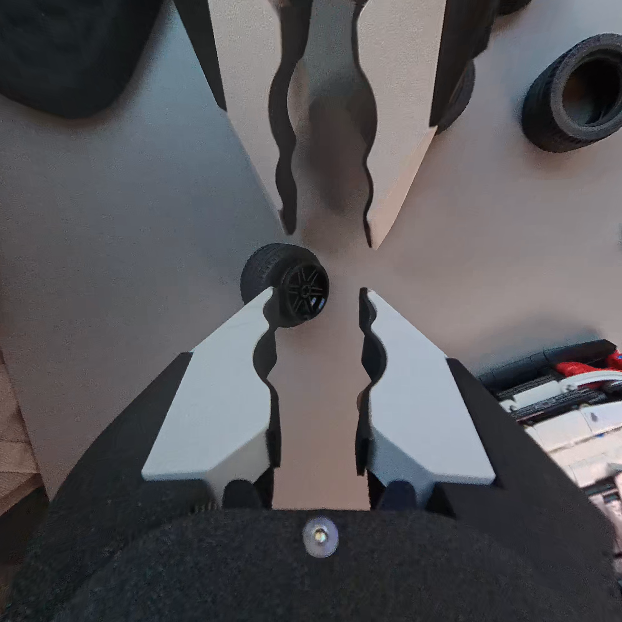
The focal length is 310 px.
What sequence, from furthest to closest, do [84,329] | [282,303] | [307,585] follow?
[84,329] > [282,303] > [307,585]

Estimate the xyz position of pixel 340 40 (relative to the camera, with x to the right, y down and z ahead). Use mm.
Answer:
(16, -137, 162)

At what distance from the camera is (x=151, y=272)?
0.198 m

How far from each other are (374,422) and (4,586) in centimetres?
212.0

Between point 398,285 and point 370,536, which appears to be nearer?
point 370,536

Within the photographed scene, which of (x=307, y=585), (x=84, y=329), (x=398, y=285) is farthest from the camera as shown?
(x=84, y=329)

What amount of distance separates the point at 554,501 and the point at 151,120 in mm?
230

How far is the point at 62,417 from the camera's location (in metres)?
0.227

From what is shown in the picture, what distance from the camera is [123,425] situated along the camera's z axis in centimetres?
7.3

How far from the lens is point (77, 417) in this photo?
226 mm

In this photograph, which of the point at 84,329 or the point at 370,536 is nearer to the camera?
the point at 370,536

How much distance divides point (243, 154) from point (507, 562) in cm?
19.5

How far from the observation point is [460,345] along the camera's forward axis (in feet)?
0.628

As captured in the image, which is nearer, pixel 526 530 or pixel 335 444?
pixel 526 530

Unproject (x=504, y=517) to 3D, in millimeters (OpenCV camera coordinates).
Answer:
(35, 37, 53)

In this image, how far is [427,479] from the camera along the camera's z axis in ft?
0.199

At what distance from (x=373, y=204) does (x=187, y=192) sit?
0.113m

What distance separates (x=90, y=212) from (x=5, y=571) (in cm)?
193.9

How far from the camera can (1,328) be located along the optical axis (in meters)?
0.215

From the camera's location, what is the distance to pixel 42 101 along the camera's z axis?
0.561ft

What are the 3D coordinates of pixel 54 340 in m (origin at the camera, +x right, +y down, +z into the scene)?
(-0.170, 0.021, 0.214)

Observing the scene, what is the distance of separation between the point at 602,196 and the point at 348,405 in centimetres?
19.0

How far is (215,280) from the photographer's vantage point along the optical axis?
0.196m
